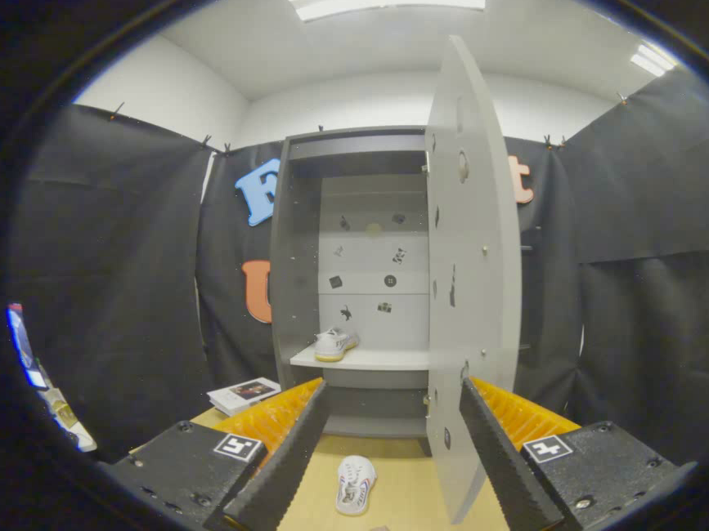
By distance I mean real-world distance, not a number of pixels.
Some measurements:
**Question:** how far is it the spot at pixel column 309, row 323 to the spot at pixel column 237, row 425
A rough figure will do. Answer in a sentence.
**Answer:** The distance separating the spot at pixel column 309, row 323 and the spot at pixel column 237, row 425 is roughly 69 cm.

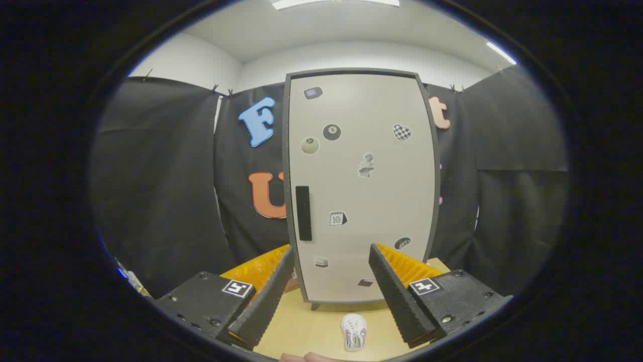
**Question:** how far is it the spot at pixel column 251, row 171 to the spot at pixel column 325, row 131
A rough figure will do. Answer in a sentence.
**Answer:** The distance separating the spot at pixel column 251, row 171 and the spot at pixel column 325, row 131 is roughly 77 cm.

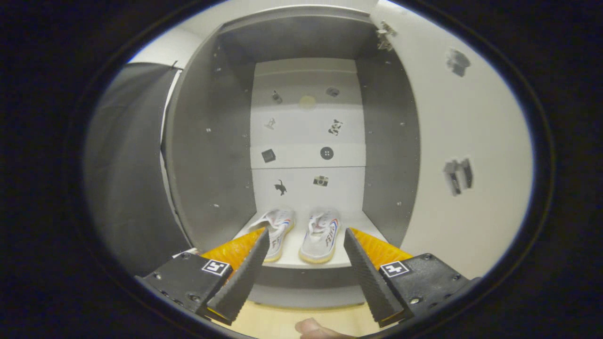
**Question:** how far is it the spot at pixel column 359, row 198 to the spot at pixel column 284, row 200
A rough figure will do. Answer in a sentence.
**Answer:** The distance separating the spot at pixel column 359, row 198 and the spot at pixel column 284, row 200 is roughly 23 cm.

